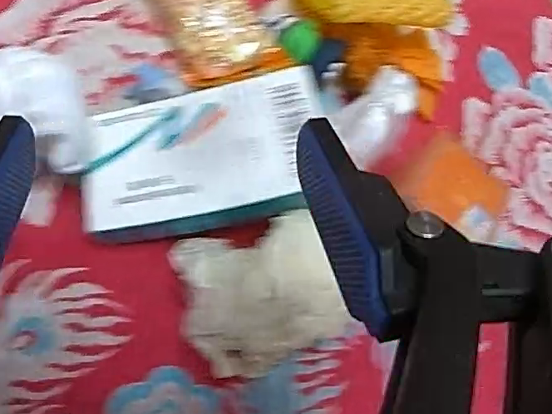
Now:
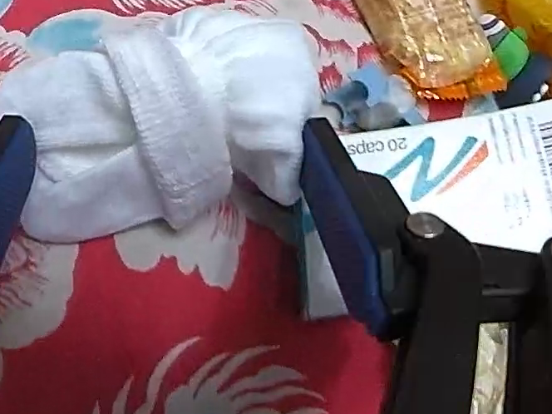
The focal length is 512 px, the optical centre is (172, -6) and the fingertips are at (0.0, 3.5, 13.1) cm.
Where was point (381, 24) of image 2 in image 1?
[175, 35]
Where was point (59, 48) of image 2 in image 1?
out of view
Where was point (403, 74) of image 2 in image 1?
[190, 70]
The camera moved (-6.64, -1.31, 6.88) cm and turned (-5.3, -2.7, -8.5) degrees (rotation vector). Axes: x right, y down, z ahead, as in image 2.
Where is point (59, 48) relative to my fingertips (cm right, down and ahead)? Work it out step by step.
Same point in image 1: out of view, so can't triangulate
Depth ≈ 15.3 cm
Right of the camera = (x − centre x) × depth / focal length = (59 − 172) × 15.3 / 512 = -3.4 cm
Down from the camera = (y − centre y) × depth / focal length = (48 − (-6)) × 15.3 / 512 = 1.6 cm
From the fingertips = (right, down, depth) − fingertips = (-3.4, 1.6, 15.3) − (0.0, 3.5, 13.1) = (-3.4, -1.9, 2.2) cm
Between the fingers? no
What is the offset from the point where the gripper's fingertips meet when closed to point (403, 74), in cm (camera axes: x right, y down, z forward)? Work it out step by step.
Same point in image 1: (190, 70)
Lens distortion: too large to triangulate
Depth ≈ 16.7 cm
Right of the camera ≈ 8.2 cm
Down from the camera ≈ 2.9 cm
From the fingertips = (right, down, depth) − fingertips = (8.2, 2.9, 16.7) − (0.0, 3.5, 13.1) = (8.2, -0.6, 3.6) cm
Between the fingers? no
